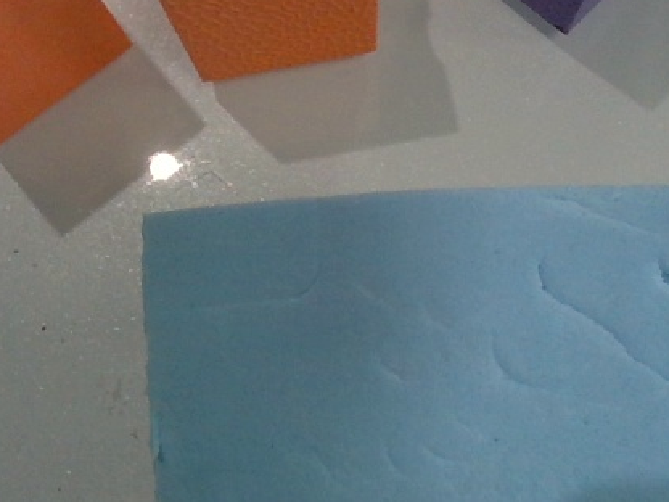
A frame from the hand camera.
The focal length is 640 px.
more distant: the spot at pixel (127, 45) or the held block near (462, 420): The spot at pixel (127, 45).
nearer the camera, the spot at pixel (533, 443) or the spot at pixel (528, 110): The spot at pixel (533, 443).
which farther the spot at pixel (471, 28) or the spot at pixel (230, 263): The spot at pixel (471, 28).
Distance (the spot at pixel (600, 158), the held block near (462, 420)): 172 millimeters.
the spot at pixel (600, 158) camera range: 206 millimeters.
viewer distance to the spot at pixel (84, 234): 210 millimeters.
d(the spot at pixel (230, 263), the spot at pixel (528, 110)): 173 millimeters.
